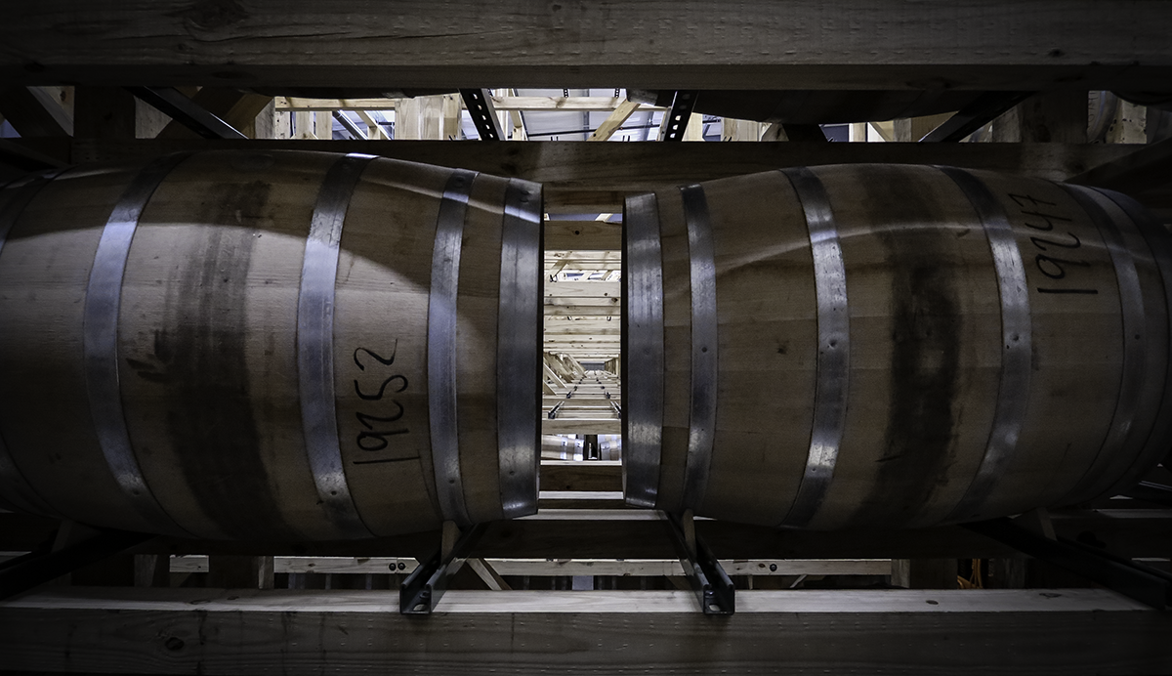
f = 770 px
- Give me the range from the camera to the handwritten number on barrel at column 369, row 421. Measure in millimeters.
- 1333 mm
